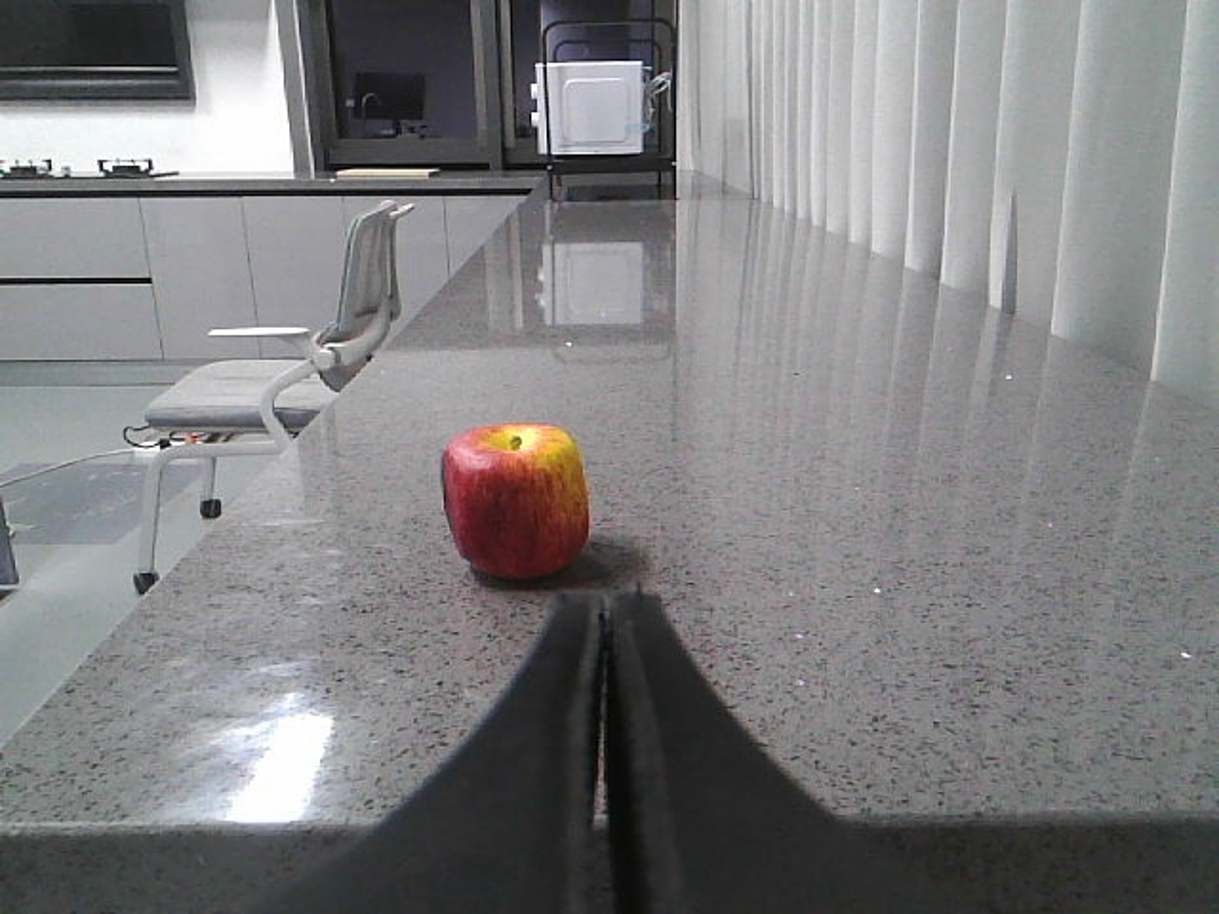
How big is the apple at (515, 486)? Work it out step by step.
Real size ≈ 7.3 cm
Opposite edges: (515, 423), (515, 577)
Size in the image = 577 − 423 = 154 px
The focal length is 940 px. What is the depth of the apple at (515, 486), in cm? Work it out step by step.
Distance = focal length × real size ÷ size in the image = 940 × 7.3 ÷ 154 = 44.6 cm
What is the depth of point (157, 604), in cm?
41.9
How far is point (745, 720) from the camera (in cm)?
32.9
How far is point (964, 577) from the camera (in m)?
0.44
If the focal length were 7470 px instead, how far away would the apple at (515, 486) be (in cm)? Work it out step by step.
Distance = focal length × real size ÷ size in the image = 7470 × 7.3 ÷ 154 = 354.1 cm
